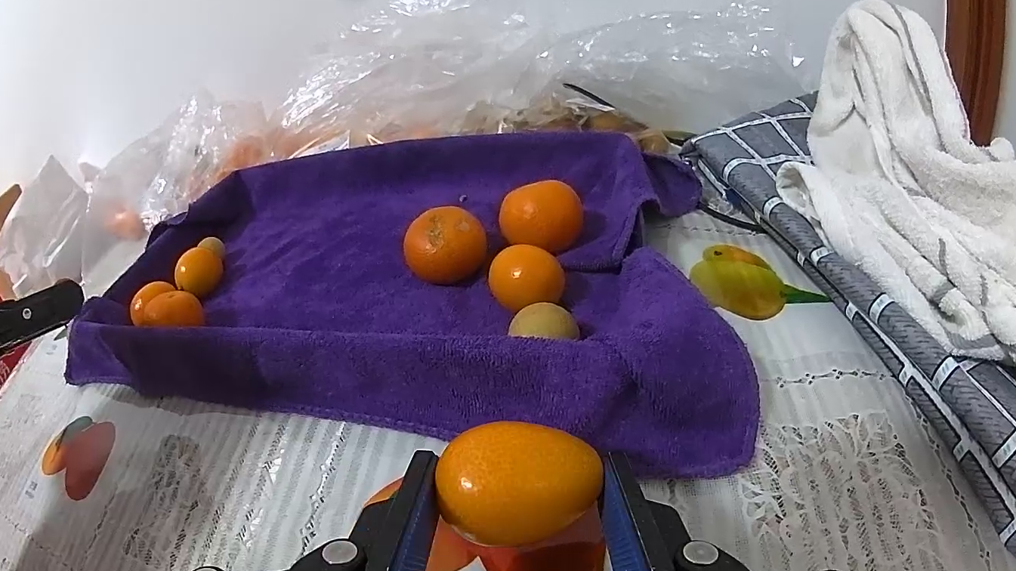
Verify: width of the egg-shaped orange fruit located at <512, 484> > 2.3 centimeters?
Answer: Yes
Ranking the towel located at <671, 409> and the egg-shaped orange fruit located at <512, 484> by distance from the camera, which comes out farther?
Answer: The towel
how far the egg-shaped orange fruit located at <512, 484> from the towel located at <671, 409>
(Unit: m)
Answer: 0.064 meters
